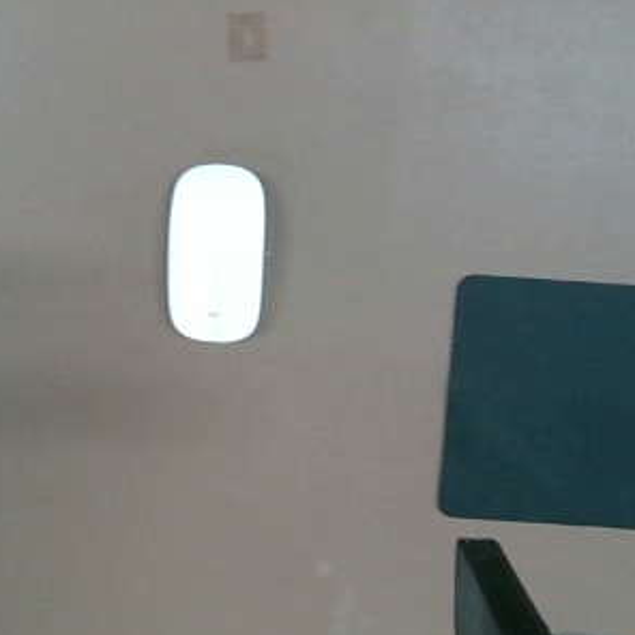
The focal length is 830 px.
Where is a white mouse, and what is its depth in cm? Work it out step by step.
Location: (219, 200)
Endpoints: (216, 164), (216, 342)
Apparent size = 342 - 164 = 178 px
Real size ≈ 11.3 cm
Distance from the camera = focal length * real size / apparent size = 830 * 11.3 / 178 = 52.7 cm
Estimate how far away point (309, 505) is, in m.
0.550
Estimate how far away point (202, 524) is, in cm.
55.2
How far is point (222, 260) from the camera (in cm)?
52.5
